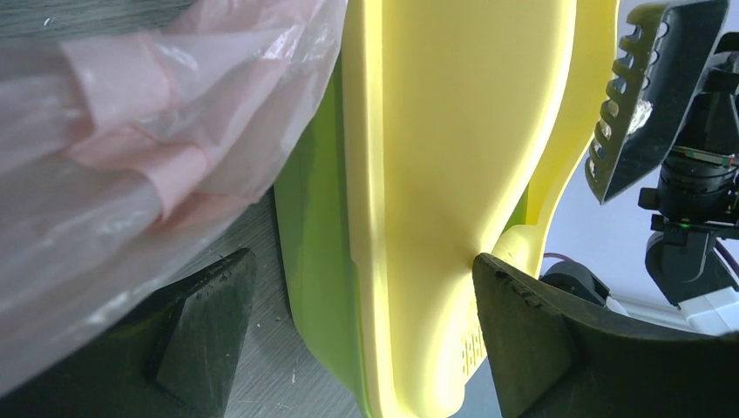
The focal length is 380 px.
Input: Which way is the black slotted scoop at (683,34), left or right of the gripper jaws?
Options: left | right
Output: right
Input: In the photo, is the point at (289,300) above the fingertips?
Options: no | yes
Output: no
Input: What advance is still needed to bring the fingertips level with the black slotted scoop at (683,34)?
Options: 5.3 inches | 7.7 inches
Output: 5.3 inches
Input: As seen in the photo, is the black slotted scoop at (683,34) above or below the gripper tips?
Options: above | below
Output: above
